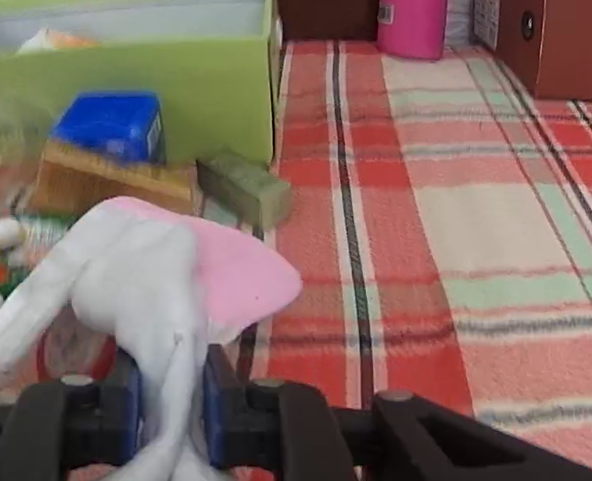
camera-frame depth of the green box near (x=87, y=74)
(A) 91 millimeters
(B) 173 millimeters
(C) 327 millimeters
C
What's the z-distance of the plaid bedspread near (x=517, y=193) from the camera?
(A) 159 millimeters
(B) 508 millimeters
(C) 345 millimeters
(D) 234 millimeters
C
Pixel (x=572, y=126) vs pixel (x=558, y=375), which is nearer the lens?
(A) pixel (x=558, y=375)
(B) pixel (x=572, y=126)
A
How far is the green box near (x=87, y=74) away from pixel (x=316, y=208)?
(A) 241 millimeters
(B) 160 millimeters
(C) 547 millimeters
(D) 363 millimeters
B
